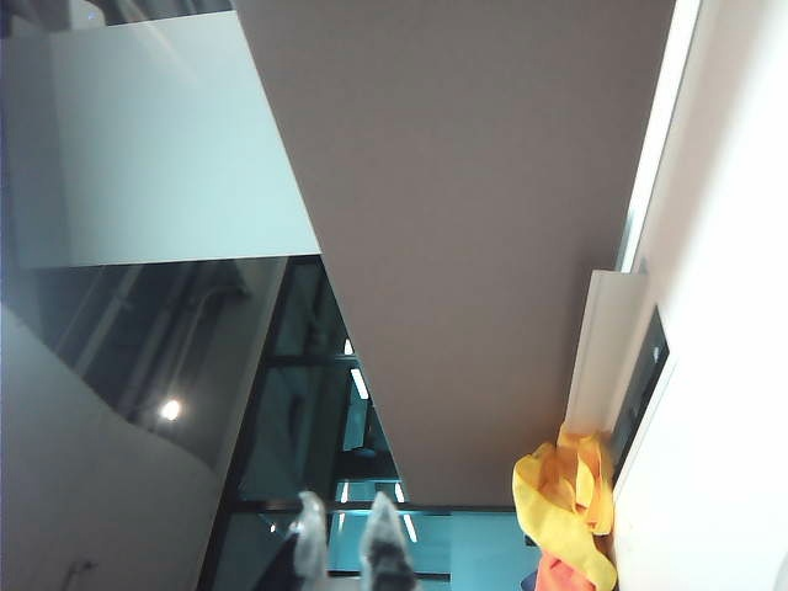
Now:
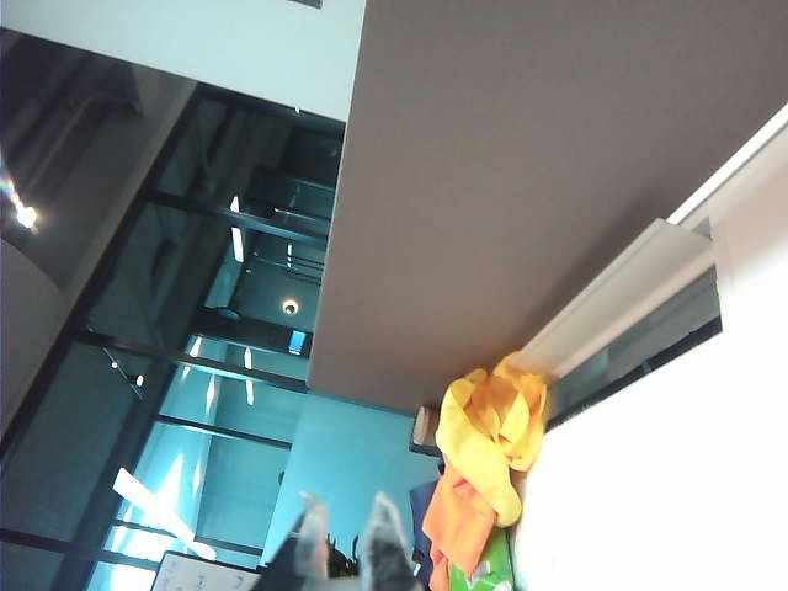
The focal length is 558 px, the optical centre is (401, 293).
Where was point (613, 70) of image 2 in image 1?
[493, 177]
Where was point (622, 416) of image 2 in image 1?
[645, 453]
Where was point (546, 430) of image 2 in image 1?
[612, 487]
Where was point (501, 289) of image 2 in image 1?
[520, 364]
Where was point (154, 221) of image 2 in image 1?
[281, 382]
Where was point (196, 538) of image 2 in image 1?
out of view
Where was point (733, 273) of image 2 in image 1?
[665, 303]
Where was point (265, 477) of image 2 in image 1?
out of view
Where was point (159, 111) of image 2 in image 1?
[264, 288]
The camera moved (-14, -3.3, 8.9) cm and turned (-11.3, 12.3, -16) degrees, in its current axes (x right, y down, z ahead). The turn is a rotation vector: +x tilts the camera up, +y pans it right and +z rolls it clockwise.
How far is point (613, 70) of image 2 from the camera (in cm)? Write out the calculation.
In image 1: (493, 177)
Lens distortion: small
With the camera's turn undone = (493, 177) rotated by (11.3, -12.3, 16) degrees = (421, 75)
Disparity in x = 421 − 613 = -192 px
Pixels from centre = 421 − 401 = 20 px
Depth = (focal length × move right − pixels from centre × move ahead) ÷ disparity = (558 × (-14) − 20 × 8.9) ÷ (-192) = (-7812 − 178) ÷ (-192) = -7990 ÷ (-192) = 41.6 cm
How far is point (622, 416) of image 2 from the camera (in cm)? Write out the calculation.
In image 1: (645, 453)
Lens distortion: small
With the camera's turn undone = (645, 453) rotated by (11.3, -12.3, 16) degrees = (474, 373)
Disparity in x = 474 − 622 = -148 px
Pixels from centre = 474 − 401 = 73 px
Depth = (focal length × move right − pixels from centre × move ahead) ÷ disparity = (558 × (-14) − 73 × 8.9) ÷ (-148) = (-7812 − 649.7) ÷ (-148) = -8461.7 ÷ (-148) = 57.2 cm
